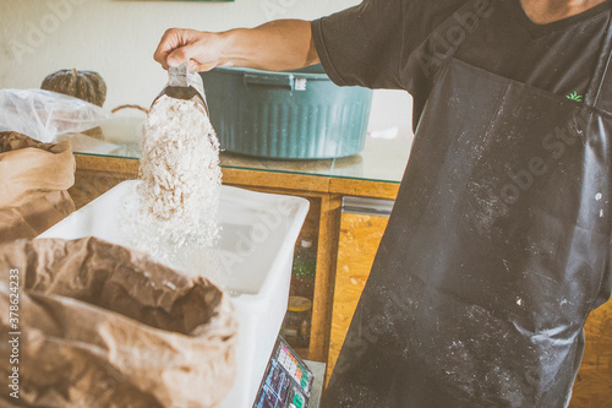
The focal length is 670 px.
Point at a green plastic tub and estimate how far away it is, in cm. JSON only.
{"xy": [287, 113], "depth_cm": 205.1}
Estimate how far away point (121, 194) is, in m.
1.752
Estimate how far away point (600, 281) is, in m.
1.616
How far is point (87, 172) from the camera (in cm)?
215.2
